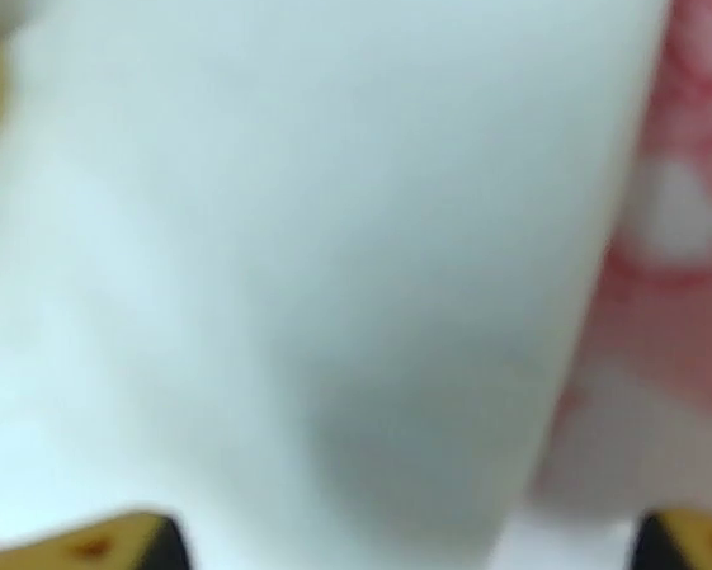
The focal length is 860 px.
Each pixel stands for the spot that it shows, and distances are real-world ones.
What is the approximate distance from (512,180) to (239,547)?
0.240 ft

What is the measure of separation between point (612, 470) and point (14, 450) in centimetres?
10.5

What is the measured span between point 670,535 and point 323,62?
0.224ft

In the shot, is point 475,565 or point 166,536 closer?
point 166,536

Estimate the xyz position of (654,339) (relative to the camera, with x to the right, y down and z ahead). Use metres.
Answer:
(0.038, 0.008, 0.106)

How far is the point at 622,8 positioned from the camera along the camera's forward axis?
87 millimetres

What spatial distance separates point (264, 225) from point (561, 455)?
51 millimetres

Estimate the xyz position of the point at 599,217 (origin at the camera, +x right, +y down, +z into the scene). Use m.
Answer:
(0.029, -0.008, 0.097)

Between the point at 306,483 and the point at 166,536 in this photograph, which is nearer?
the point at 166,536

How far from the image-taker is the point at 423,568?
0.391ft

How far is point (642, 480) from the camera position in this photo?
11.1 cm

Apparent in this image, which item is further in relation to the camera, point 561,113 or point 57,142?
point 57,142

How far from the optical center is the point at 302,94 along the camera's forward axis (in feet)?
0.340

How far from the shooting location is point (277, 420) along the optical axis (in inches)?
4.68

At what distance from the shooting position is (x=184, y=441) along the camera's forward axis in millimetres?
128

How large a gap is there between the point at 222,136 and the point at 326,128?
0.62 inches

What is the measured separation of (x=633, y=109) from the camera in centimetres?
9.2

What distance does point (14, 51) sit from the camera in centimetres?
12.7

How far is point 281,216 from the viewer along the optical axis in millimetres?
110

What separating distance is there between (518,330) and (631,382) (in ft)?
0.061

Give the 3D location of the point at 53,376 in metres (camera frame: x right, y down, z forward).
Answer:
(-0.051, 0.017, 0.137)
